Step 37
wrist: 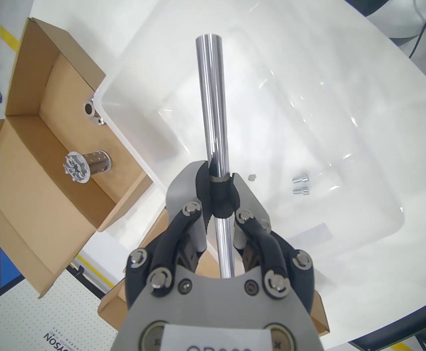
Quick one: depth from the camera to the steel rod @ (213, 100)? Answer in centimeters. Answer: About 11.0 centimetres
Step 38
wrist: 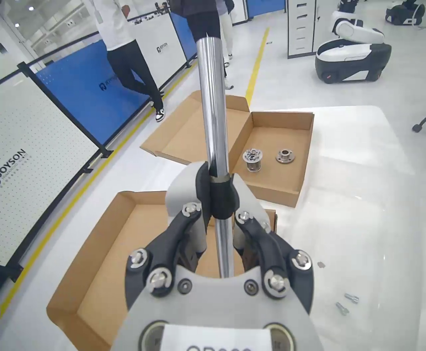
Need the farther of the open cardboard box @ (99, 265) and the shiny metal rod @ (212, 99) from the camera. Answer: The open cardboard box
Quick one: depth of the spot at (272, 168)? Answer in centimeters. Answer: About 48.5 centimetres
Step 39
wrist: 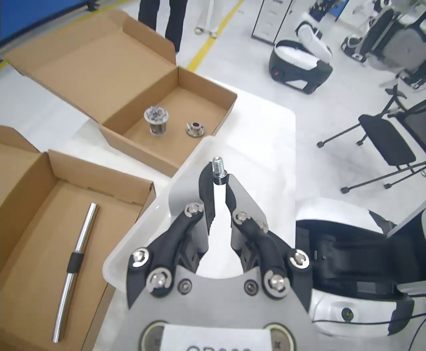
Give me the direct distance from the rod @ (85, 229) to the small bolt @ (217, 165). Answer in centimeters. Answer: About 30.7 centimetres
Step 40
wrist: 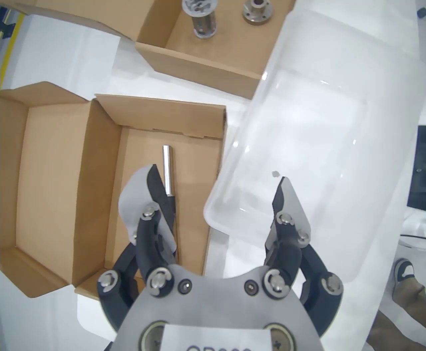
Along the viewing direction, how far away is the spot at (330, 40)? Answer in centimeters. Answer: About 22.4 centimetres
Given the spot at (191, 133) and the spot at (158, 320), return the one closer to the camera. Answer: The spot at (158, 320)
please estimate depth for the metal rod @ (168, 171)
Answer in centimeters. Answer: About 28.6 centimetres
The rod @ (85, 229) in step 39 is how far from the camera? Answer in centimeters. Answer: About 28.6 centimetres
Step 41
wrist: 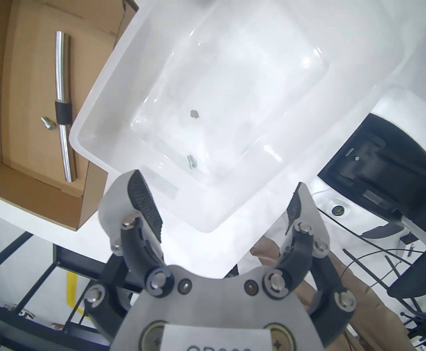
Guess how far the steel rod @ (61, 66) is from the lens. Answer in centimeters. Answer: About 19.7 centimetres
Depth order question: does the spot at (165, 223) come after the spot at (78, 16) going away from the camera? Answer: Yes
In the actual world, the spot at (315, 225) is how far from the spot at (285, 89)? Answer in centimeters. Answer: About 21.5 centimetres
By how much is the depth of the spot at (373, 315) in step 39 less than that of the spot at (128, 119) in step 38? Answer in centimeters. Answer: 161.2 centimetres
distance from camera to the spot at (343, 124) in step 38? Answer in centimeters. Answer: About 51.0 centimetres
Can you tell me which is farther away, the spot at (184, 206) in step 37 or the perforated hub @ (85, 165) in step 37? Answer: The perforated hub @ (85, 165) in step 37
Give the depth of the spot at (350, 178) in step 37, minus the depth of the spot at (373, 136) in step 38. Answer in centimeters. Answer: -23.0 centimetres
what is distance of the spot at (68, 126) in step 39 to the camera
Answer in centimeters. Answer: About 107.8 centimetres
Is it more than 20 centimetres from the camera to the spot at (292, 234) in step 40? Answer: No
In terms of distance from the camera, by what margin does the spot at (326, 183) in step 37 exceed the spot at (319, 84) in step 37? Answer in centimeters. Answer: About 3.3 centimetres
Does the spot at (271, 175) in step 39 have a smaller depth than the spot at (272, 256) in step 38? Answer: No
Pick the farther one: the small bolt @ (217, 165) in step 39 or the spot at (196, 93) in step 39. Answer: The spot at (196, 93) in step 39
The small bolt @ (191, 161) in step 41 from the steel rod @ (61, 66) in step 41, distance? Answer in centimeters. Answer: About 22.3 centimetres
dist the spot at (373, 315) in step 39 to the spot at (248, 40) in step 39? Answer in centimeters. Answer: About 329.2 centimetres
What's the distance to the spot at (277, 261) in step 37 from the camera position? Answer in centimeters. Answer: About 6.7 centimetres
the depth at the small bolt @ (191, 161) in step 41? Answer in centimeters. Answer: About 27.3 centimetres
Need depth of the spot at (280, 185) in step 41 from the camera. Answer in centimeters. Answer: About 30.5 centimetres
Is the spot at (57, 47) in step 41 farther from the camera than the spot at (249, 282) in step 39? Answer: Yes
